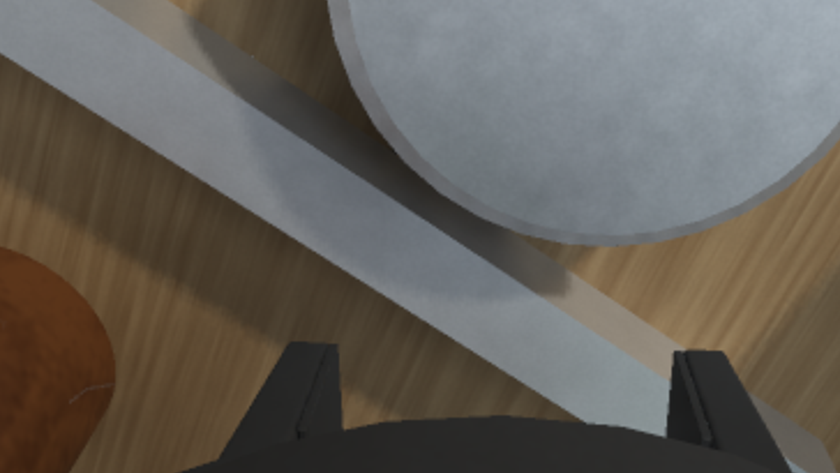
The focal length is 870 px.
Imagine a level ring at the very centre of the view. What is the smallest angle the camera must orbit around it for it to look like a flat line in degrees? 63 deg
